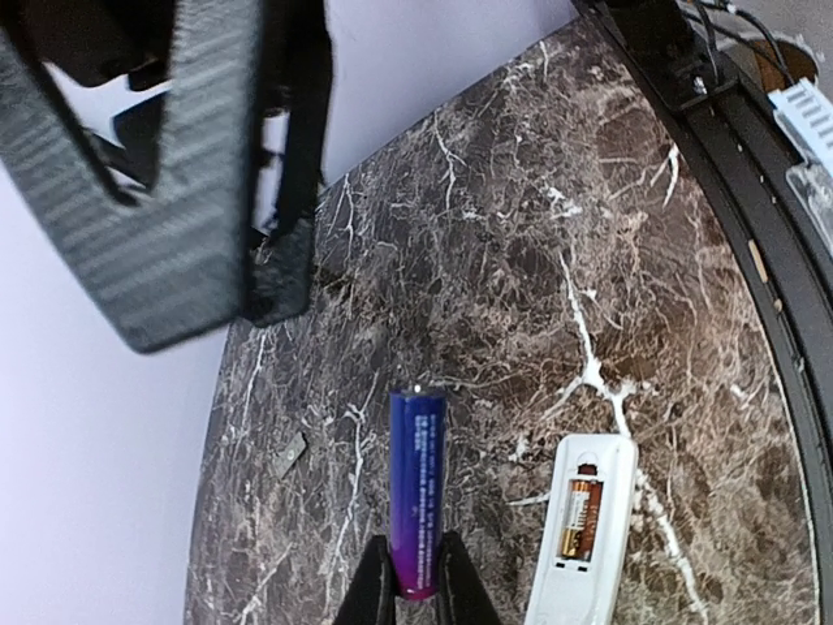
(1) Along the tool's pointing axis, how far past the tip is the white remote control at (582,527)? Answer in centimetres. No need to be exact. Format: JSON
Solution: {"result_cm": 8}
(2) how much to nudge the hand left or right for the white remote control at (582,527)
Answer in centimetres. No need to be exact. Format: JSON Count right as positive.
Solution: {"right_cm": 9}
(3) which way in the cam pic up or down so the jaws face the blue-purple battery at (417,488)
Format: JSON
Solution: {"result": "up"}
